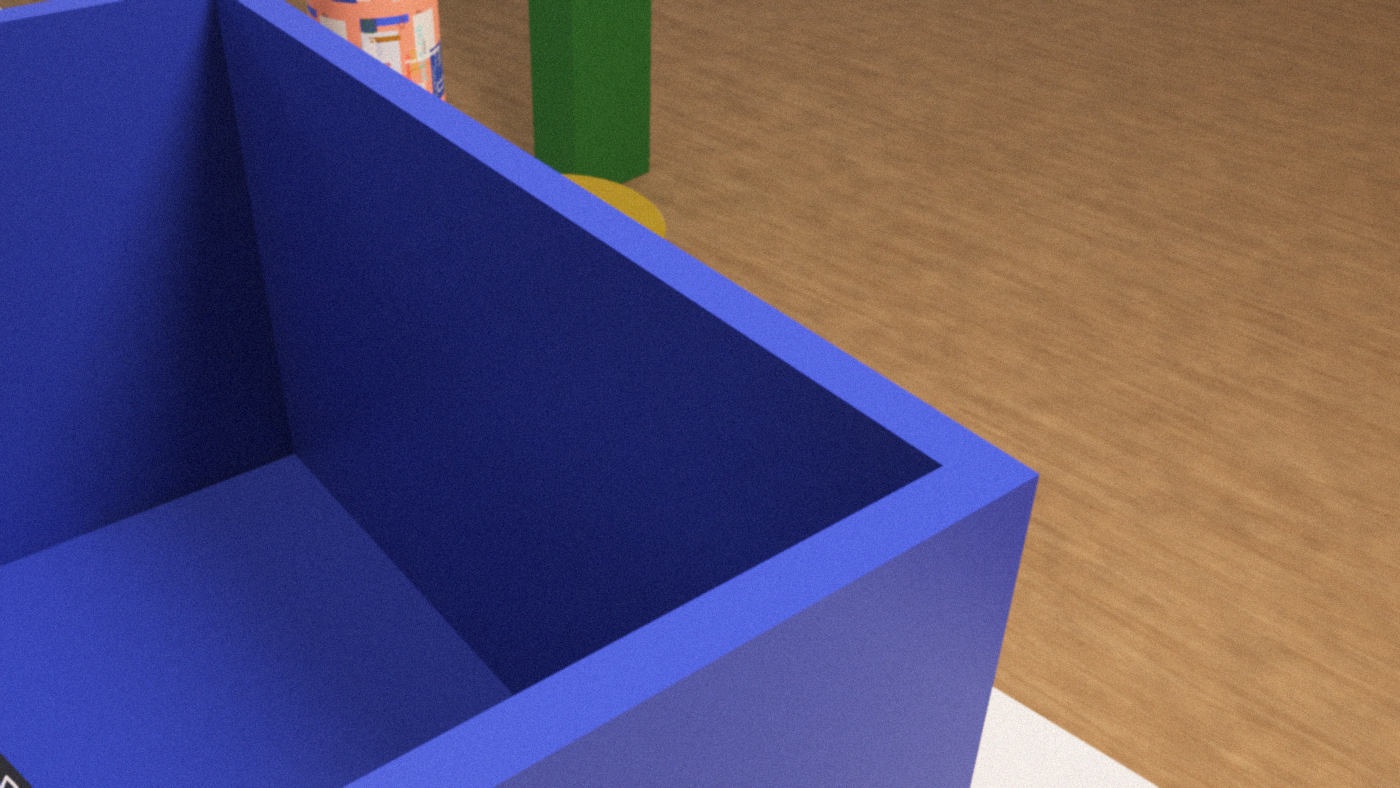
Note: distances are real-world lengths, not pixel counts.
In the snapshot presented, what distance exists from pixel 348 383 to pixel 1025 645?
139.4 cm

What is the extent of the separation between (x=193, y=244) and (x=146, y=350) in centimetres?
3.7

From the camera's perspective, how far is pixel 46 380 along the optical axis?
40.5 cm

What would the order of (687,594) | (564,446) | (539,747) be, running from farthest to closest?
(564,446) > (687,594) > (539,747)

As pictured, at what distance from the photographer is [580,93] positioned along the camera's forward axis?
250.6 centimetres

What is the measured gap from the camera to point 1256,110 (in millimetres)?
3131

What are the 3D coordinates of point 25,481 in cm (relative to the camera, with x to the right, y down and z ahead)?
(-20.9, 2.7, 41.6)

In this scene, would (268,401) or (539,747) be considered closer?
(539,747)

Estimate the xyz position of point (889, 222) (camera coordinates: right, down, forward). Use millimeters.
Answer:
(366, -331, 2601)

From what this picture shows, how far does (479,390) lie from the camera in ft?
1.093

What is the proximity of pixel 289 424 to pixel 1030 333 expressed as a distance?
6.377ft

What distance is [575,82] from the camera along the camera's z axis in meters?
2.485

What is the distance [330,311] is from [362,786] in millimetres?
264

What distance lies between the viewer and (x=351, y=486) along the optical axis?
0.439m

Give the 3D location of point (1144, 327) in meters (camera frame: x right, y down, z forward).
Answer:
(0.762, -0.114, 2.306)

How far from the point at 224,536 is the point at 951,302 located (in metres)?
2.017

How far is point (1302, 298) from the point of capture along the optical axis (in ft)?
7.897

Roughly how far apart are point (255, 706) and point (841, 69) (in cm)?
305.0

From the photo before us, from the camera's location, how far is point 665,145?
286.4 centimetres

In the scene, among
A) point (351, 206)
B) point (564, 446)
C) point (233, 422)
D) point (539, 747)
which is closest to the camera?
point (539, 747)

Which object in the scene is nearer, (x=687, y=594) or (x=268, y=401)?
(x=687, y=594)

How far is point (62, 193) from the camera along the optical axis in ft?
1.255
